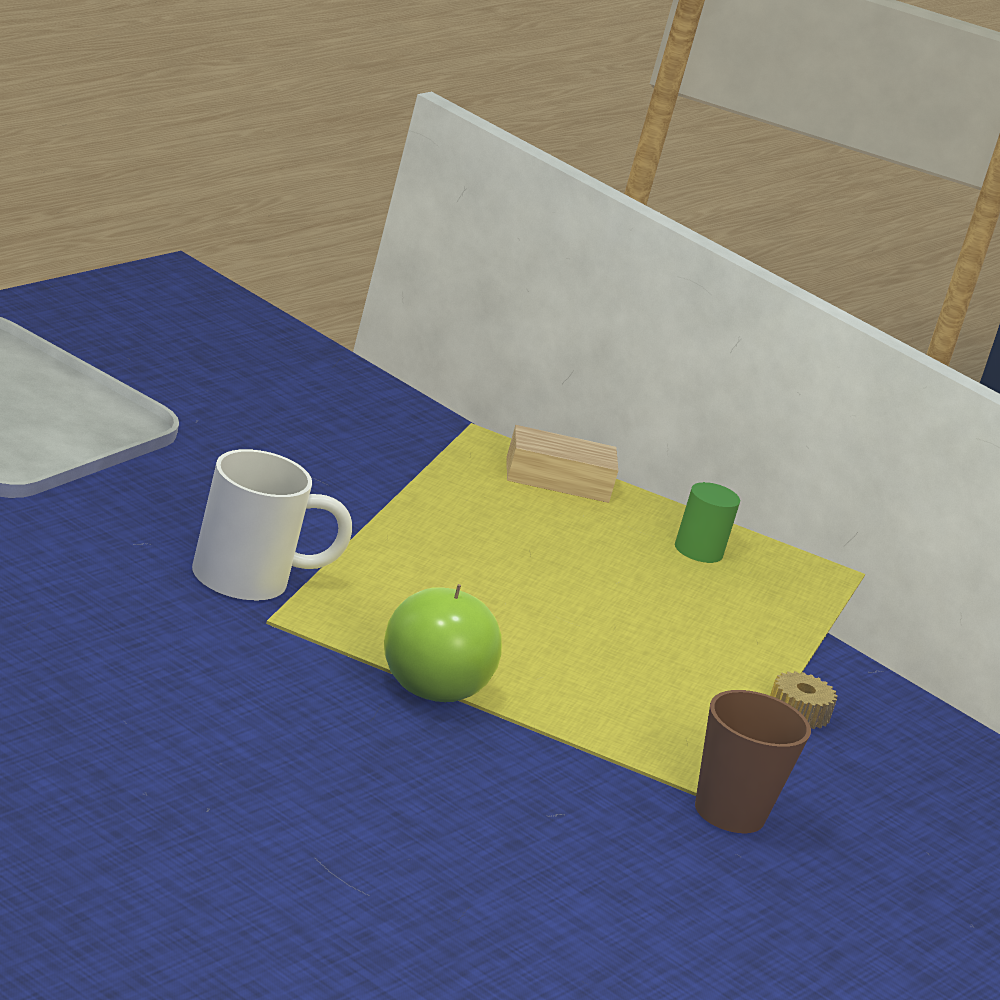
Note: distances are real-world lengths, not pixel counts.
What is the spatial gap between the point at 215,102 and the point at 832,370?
2.643 metres

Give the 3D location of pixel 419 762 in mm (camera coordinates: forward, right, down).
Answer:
(2317, -54, 175)

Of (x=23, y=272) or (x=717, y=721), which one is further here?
(x=23, y=272)

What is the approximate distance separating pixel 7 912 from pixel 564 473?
80.2 centimetres

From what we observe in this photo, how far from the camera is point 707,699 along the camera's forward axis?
2489mm

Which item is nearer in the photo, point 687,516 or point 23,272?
point 687,516

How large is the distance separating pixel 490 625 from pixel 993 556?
0.660 meters

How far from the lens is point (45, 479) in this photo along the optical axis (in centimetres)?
252.2

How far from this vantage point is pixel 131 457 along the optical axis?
2606 mm

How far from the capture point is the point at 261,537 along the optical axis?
2.430m

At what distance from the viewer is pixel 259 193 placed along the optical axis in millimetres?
5142

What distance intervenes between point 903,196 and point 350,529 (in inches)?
137.48

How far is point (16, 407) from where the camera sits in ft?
8.627

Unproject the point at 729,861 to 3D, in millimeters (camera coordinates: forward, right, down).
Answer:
(2302, 152, 239)

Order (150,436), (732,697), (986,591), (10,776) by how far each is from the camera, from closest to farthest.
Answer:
1. (10,776)
2. (732,697)
3. (150,436)
4. (986,591)

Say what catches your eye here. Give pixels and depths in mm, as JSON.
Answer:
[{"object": "cup", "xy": [747, 758], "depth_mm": 2297}, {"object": "gear", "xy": [806, 696], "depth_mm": 2487}]

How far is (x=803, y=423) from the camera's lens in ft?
9.745

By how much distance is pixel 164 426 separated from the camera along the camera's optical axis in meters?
2.663
